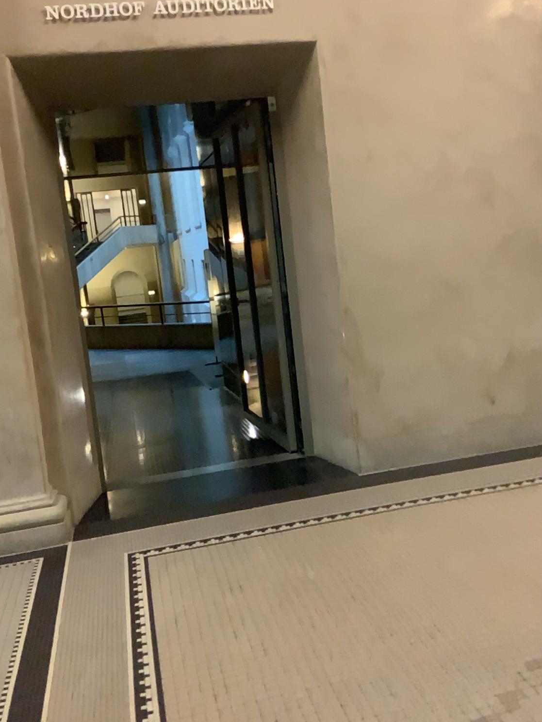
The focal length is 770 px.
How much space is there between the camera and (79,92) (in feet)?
16.0

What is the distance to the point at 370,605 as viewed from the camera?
3.21 metres

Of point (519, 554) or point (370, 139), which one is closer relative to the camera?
point (519, 554)

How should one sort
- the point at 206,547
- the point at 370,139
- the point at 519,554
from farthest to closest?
the point at 370,139, the point at 206,547, the point at 519,554

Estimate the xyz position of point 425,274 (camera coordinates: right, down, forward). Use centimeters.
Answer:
(99, -56, 492)

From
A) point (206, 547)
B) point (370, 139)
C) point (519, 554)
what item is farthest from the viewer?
point (370, 139)

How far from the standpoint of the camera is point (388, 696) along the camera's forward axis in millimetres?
2602

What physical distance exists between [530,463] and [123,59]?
3.44m

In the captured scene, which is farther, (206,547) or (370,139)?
(370,139)

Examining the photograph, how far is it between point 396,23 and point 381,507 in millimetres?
2960

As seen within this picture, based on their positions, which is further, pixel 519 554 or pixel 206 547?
pixel 206 547

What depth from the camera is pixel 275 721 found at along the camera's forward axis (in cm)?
254

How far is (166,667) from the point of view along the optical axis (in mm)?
2916

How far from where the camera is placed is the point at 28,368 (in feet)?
14.2

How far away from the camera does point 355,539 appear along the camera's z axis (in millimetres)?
3889

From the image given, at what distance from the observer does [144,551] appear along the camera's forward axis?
4.03m

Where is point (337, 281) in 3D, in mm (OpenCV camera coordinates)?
(417, -496, 4787)

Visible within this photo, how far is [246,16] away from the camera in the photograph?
4442mm

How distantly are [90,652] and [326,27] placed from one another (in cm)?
366

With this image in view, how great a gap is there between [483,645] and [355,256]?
101 inches

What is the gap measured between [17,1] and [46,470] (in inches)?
103

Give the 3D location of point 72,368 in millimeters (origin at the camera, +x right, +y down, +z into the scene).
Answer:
(-1257, 49, 4883)

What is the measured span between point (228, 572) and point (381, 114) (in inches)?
113
